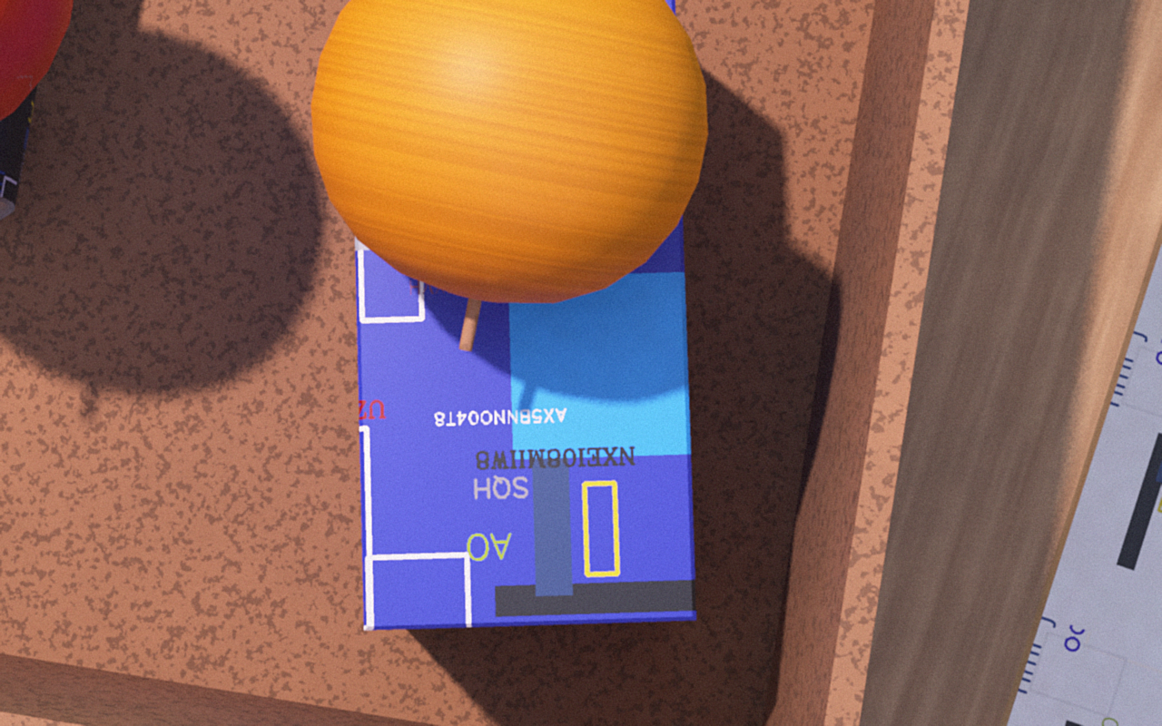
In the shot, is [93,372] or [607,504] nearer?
[607,504]

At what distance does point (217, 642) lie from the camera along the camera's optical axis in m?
0.526

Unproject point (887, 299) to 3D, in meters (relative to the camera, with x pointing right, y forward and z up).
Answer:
(0.056, 0.419, 0.012)

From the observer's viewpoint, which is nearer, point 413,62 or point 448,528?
point 413,62

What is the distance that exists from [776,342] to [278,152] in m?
0.125

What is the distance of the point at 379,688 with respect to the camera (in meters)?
0.526

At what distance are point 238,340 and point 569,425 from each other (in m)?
0.113

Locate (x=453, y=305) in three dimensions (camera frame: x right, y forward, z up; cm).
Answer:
(-2.5, 45.3, 1.1)

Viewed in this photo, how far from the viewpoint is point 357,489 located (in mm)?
529

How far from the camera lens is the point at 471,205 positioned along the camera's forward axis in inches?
15.31

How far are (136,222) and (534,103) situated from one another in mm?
179

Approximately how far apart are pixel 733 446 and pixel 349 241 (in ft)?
0.333

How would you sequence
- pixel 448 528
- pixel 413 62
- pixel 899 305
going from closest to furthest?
1. pixel 413 62
2. pixel 899 305
3. pixel 448 528

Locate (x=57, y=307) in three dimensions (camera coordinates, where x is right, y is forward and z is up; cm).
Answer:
(-12.2, 53.2, 1.3)

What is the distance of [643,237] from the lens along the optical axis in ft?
1.330

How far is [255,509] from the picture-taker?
1.735 feet

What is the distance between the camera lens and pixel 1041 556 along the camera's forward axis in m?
0.531

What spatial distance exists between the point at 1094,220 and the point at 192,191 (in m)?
0.212

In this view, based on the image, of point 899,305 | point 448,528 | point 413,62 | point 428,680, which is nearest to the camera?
point 413,62

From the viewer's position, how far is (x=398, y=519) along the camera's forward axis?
45.0cm

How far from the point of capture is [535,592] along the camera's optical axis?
449 millimetres

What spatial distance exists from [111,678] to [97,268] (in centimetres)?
9.6

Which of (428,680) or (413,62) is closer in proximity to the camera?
(413,62)
